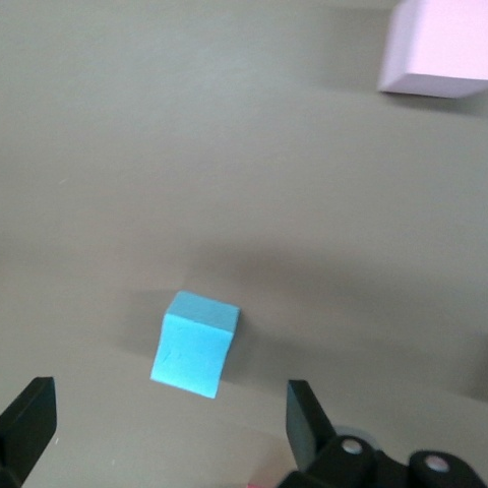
Q1. Are the gripper fingertips closer than 30 cm to the blue block seen at (199, 324)? Reply YES or NO.
A1. YES.

